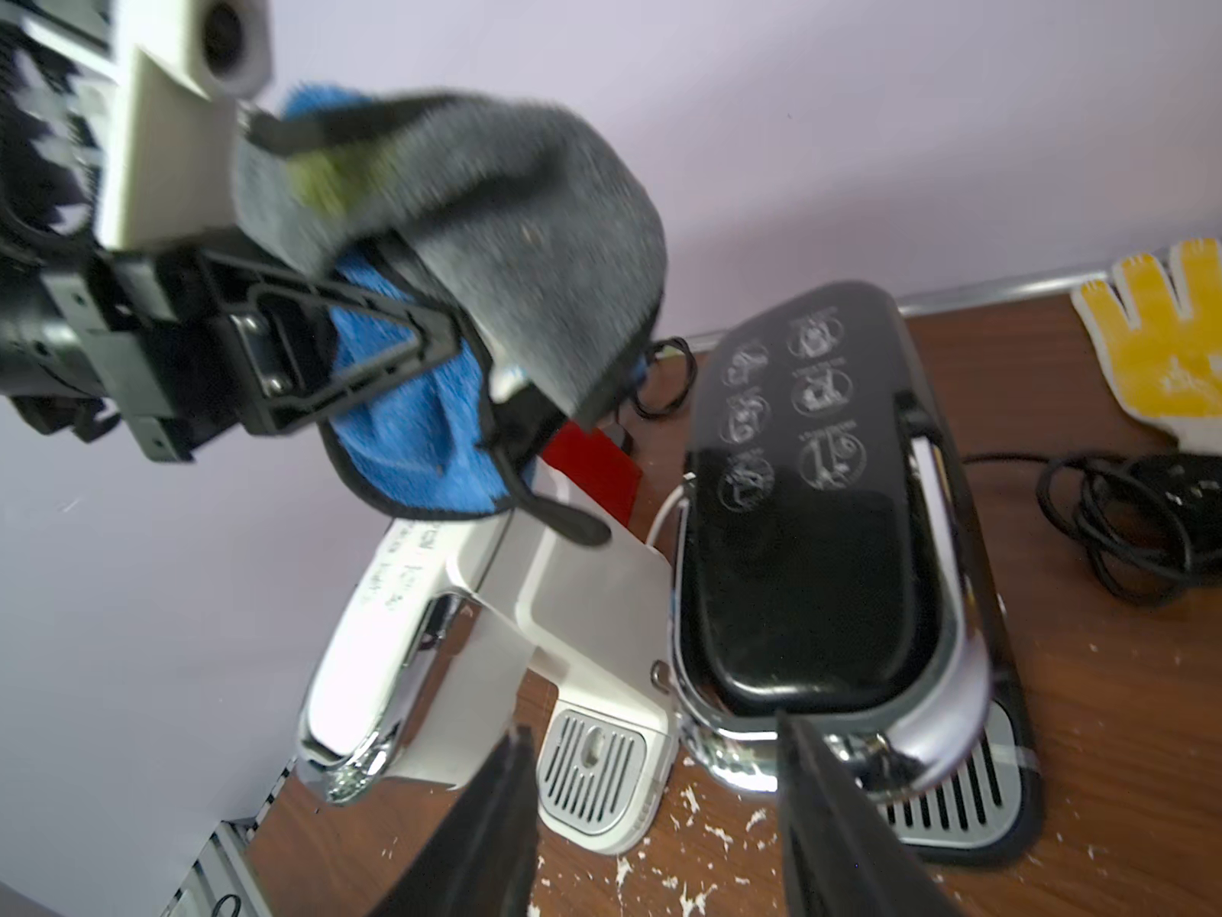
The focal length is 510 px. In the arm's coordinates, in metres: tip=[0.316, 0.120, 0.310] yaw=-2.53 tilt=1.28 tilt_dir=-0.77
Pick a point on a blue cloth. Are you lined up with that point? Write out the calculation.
Blue cloth: at (410, 434)
Where the gripper would land, going straight down: (931, 912)
Error right in the image ≈ -0.104 m
Error up in the image ≈ 0.124 m
Image right, in the arm's axes = (cos(yaw), sin(yaw)) = (cos(-2.53), sin(-2.53)) = (-0.819, -0.574)
Image up, in the arm's axes = (-sin(yaw), cos(yaw)) = (0.574, -0.819)
Move = error right × image right + error up × image up = -0.104 × (-0.819, -0.574) + 0.124 × (0.574, -0.819) = (0.156, -0.042) m
Target = tip + move = (0.316, 0.120) + (0.156, -0.042) = (0.472, 0.078) m
Length of the move = √(0.156² + (-0.042)²) = 0.162 m
Lined up (within 0.02 m)? 0.162 ≥ 0.02, so no
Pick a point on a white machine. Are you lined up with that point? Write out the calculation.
White machine: at (481, 600)
Where the gripper would land, going straight down: (931, 912)
Error right in the image ≈ -0.150 m
Error up in the image ≈ 0.111 m
Image right, in the arm's axes = (cos(yaw), sin(yaw)) = (cos(-2.53), sin(-2.53)) = (-0.819, -0.574)
Image up, in the arm's axes = (-sin(yaw), cos(yaw)) = (0.574, -0.819)
Move = error right × image right + error up × image up = -0.150 × (-0.819, -0.574) + 0.111 × (0.574, -0.819) = (0.187, -0.005) m
Target = tip + move = (0.316, 0.120) + (0.187, -0.005) = (0.503, 0.115) m
Length of the move = √(0.187² + (-0.005)²) = 0.187 m
Lined up (within 0.02 m)? 0.187 ≥ 0.02, so no
